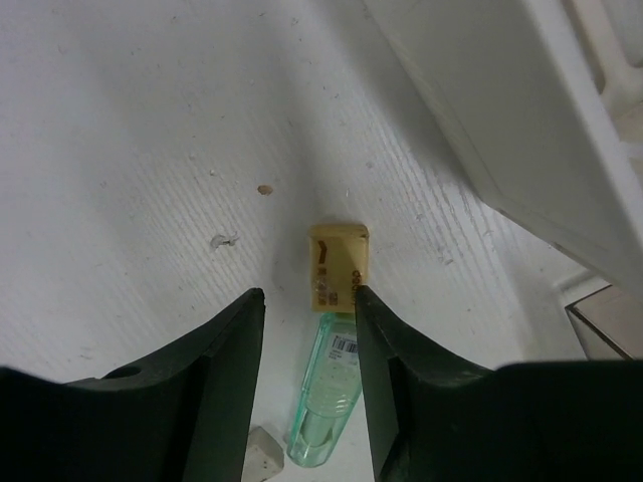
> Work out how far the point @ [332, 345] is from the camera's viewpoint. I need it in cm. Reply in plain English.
The camera is 16.0 centimetres from the point @ [332, 345].
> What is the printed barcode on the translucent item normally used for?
Scanning to identify a product.
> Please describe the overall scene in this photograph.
Two black gripper fingers reach in from the bottom of the view over a white, slightly marked surface. Near their tips are a small tan rectangular object with dark markings and a translucent green item bearing a barcode. A large pale object occupies the upper right, and part of a small whitish object is visible at the bottom.
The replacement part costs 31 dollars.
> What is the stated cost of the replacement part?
31 dollars.
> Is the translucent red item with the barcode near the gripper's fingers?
The translucent item with the barcode is near the fingers, but it is green rather than red.
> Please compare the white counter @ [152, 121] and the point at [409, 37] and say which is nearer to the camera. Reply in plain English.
Pretty sure it's the point at [409, 37].
